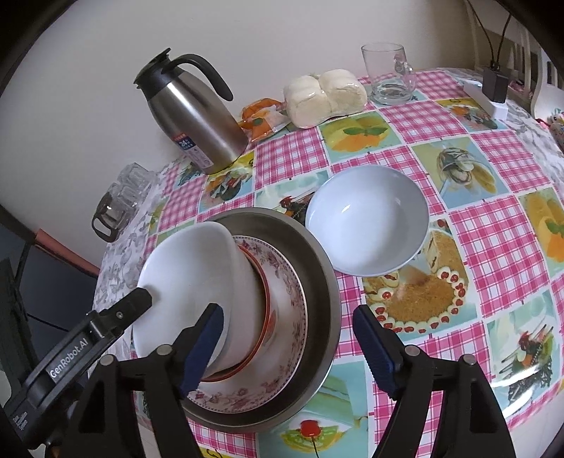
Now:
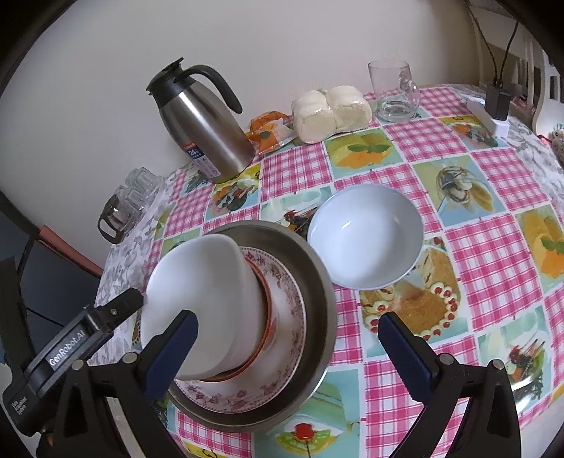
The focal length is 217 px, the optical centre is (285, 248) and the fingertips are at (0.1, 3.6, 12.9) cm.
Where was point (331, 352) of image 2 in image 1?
[336, 343]
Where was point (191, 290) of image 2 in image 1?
[184, 282]
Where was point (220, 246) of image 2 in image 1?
[212, 234]
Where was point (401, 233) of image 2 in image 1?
[403, 216]
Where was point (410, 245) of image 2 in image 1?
[413, 228]
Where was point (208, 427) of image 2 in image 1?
[210, 428]
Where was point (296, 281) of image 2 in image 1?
[295, 270]
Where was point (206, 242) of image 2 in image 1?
[198, 231]
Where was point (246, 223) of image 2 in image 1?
[240, 211]
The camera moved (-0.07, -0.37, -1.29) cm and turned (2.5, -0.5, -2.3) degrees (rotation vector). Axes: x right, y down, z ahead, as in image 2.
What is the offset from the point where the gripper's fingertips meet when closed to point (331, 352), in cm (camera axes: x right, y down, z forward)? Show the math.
Match in image 1: (336, 343)
Lens distortion: too large to triangulate
Depth by eye: about 15.2 cm
Right of the camera: about 3.6 cm
Down from the camera: about 8.0 cm
From the fingertips = (right, down, depth) - fingertips = (3.6, 8.0, 15.2) - (0.1, 3.6, 12.9) = (3.5, 4.4, 2.3) cm
Would the fingertips close on that exact spot? no
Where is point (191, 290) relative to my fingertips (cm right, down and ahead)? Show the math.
Match in image 1: (184, 282)
Lens distortion: small
Without the rotation = (184, 282) rotated by (-2.5, 0.5, 2.3) degrees = (184, 288)
Shift in x = 184 - 191 = -7 px, too small to triangulate
Depth by eye: about 17.1 cm
Right of the camera: about -8.0 cm
Down from the camera: about 3.6 cm
From the fingertips = (right, down, depth) - fingertips = (-8.0, 3.6, 17.1) - (0.1, 3.6, 12.9) = (-8.1, 0.0, 4.2) cm
Would the fingertips close on that exact spot? no
